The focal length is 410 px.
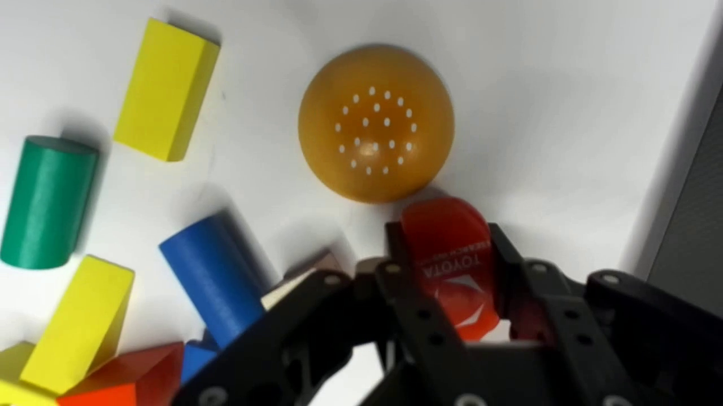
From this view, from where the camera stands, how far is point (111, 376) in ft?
0.615

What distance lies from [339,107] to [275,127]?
0.041 m

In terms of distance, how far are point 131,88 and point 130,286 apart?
9.7cm

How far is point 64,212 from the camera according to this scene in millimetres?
189

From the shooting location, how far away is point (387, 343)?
113mm

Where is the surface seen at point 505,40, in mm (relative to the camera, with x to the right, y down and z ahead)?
(62, -73, 183)

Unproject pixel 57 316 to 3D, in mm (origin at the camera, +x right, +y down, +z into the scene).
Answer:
(-148, 54, 200)

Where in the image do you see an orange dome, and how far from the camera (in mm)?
(375, 124), 169 mm

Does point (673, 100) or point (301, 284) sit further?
point (673, 100)

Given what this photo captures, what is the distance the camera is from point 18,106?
0.204 metres

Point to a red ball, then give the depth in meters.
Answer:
[449, 256], 0.148 meters

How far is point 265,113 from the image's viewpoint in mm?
194

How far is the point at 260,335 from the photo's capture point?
96mm

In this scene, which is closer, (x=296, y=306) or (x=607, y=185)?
(x=296, y=306)

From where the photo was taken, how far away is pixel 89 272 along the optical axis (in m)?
0.205

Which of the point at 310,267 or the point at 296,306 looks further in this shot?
the point at 310,267

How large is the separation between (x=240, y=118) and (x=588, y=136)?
160 millimetres

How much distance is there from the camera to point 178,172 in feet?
0.662

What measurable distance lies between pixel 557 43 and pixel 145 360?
24.0 cm
